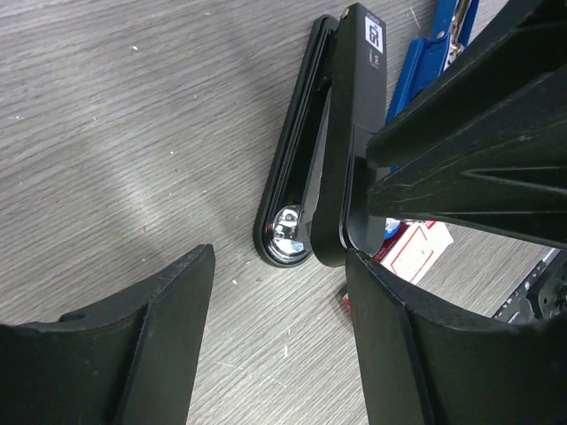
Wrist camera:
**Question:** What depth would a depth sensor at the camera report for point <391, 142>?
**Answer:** Along the camera's viewing axis, point <391, 142> is 13.9cm out.

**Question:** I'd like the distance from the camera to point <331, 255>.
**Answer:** The distance between the camera and point <331, 255> comes out to 15.1cm.

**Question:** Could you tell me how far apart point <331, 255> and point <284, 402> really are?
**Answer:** Between point <331, 255> and point <284, 402>, the distance is 12.0cm.

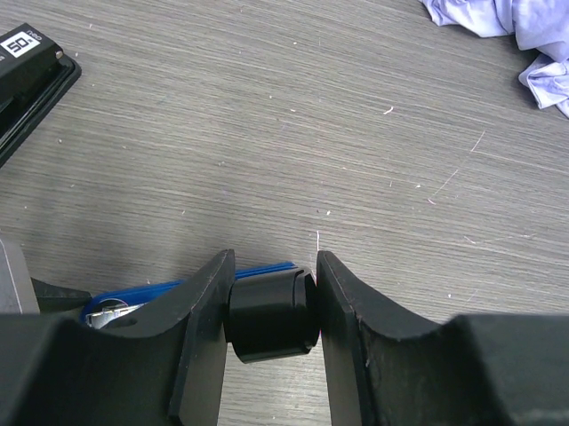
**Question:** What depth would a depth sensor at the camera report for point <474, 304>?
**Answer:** Along the camera's viewing axis, point <474, 304> is 29.6cm out.

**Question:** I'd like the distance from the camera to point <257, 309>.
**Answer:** The distance between the camera and point <257, 309> comes out to 12.2cm.

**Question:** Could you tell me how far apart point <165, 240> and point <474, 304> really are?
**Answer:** Between point <165, 240> and point <474, 304>, the distance is 25.9cm.

